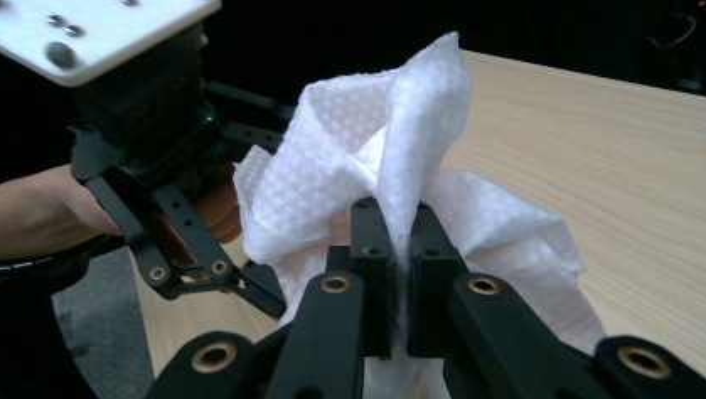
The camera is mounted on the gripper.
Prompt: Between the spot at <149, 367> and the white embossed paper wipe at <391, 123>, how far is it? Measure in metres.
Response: about 1.20 metres

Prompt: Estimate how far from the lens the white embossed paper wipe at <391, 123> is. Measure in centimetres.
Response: about 9 centimetres

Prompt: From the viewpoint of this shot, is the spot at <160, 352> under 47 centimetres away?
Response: yes

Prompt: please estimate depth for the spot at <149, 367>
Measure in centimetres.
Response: about 102 centimetres

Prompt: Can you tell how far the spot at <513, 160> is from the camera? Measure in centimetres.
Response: about 38 centimetres

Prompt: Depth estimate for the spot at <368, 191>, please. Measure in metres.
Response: about 0.10 metres

